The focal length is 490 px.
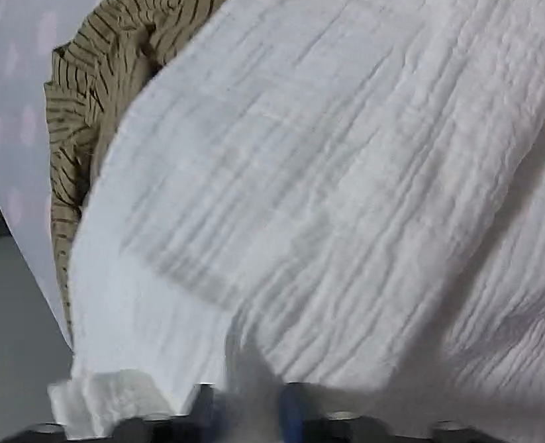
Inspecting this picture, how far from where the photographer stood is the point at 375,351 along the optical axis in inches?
4.88

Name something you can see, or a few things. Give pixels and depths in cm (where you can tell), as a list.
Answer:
- white crinkle-cotton garment (380, 135): 13.4 cm
- crumpled tan striped garment (115, 55)

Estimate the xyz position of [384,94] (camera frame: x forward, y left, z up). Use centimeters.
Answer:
(13.9, -3.3, 3.7)

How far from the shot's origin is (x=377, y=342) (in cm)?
12.4

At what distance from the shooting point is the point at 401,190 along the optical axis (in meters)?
0.126

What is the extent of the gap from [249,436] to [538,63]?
0.432 feet

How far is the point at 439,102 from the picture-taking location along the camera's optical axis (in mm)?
129

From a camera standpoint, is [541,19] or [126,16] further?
[126,16]

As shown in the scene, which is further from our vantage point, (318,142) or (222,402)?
(318,142)

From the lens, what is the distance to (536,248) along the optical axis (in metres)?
0.125

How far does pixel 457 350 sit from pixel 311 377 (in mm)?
43

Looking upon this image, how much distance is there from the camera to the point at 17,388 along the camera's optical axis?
125.9 centimetres

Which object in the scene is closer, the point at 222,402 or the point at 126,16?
the point at 222,402

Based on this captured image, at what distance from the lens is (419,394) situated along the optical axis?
0.425 ft

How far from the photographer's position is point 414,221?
12.4cm

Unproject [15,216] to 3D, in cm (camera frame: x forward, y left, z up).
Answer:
(63.0, 36.0, 1.5)

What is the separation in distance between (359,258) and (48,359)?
152.8 cm

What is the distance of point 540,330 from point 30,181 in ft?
1.924
